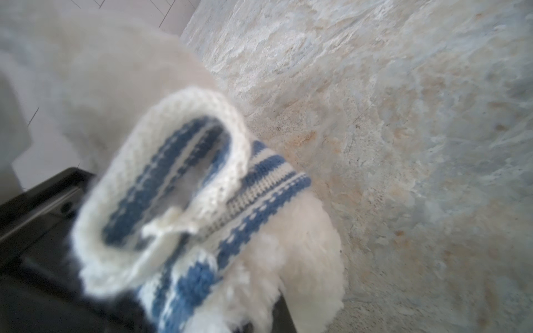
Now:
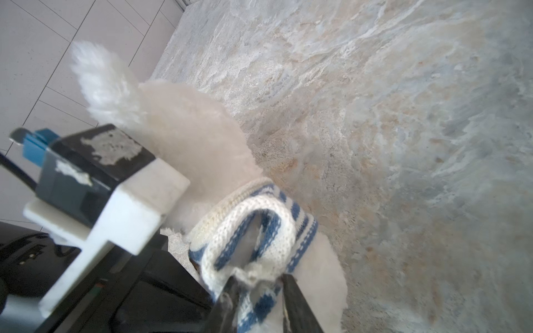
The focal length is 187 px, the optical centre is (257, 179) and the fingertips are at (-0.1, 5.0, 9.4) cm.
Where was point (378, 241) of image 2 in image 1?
[412, 224]
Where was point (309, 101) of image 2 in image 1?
[333, 68]
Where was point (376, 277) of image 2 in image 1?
[407, 267]
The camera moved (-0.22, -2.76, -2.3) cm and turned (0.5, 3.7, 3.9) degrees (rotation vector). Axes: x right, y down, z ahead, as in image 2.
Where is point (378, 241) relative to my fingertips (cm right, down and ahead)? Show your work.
In image 1: (412, 224)
Lens distortion: small
With the camera's turn undone = (412, 224) rotated by (-0.5, -3.7, -3.9) degrees = (395, 214)
Shift in y = 214 - 241 = -27 px
Pixels from centre = 214 - 179 = 35 px
Depth = (focal length * move down - pixels from centre * move ahead) / shift = (187 * (-2.76) - 35 * (-2.3)) / (-27) = (-516.12 - (-80.5)) / (-27) = -435.62 / (-27) = 16.1 cm
Right of the camera: about 10.5 cm
Down from the camera: about 5.0 cm
Offset = (right, down, depth) - fingertips = (10.5, 5.0, 16.1) - (-0.1, 5.0, 9.4) = (10.6, 0.0, 6.7) cm
Would closing now pinch that exact spot? no
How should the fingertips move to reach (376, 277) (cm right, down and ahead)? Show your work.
In image 1: (407, 267)
Lens distortion: small
With the camera's turn undone = (407, 267) rotated by (-0.5, -3.7, -3.9) degrees = (394, 255)
Shift in y = 255 - 277 = -22 px
Pixels from centre = 255 - 179 = 76 px
Depth = (focal length * move down - pixels from centre * move ahead) / shift = (187 * (-2.76) - 76 * (-2.3)) / (-22) = (-516.12 - (-174.8)) / (-22) = -341.32 / (-22) = 15.5 cm
Right of the camera: about 10.0 cm
Down from the camera: about 7.6 cm
Offset = (right, down, depth) - fingertips = (10.0, 7.6, 15.5) - (-0.1, 5.0, 9.4) = (10.1, 2.6, 6.1) cm
Would closing now pinch that exact spot? no
